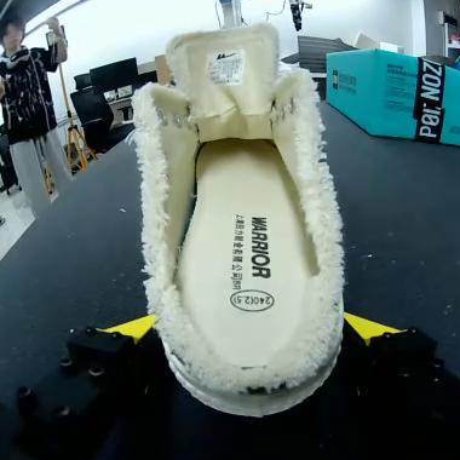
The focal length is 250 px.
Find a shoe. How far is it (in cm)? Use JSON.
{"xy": [260, 295], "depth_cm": 8.9}
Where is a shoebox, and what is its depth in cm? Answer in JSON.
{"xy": [392, 93], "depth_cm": 31.3}
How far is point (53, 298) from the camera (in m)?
0.13
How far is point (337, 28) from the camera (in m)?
2.46
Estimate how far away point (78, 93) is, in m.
1.90
